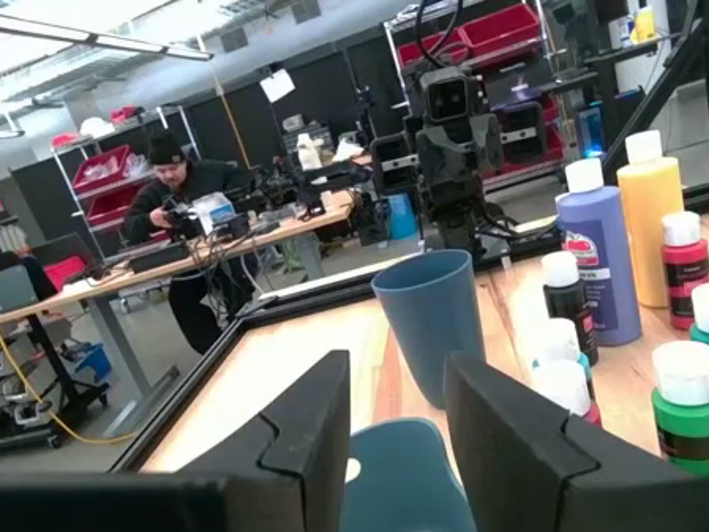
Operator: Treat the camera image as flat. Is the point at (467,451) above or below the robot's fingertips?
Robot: The point at (467,451) appears below the robot's fingertips in the camera image.
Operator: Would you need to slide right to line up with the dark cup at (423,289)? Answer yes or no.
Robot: yes
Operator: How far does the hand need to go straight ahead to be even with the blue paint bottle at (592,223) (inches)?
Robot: 12.6 in ahead.
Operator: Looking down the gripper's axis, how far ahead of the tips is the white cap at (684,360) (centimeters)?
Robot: The white cap at (684,360): 13.0 cm.
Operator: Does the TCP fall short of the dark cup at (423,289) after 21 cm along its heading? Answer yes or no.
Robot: yes
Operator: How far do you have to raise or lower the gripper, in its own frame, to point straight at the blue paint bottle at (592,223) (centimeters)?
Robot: Shift 3.8 cm down.
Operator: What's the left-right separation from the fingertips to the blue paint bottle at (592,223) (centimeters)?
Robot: 18.7 cm right, approximately.
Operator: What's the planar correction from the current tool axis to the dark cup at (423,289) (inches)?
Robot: The in-plane displacement from the gripper axis to the dark cup at (423,289) amounts to 1.7 in right and 3.2 in down.
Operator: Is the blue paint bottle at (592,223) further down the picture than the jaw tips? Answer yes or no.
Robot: No.
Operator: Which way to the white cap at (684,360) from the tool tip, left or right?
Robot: Right, that's it.
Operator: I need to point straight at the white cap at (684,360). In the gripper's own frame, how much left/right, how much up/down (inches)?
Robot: Move the gripper 6.1 in right and 2.6 in down.
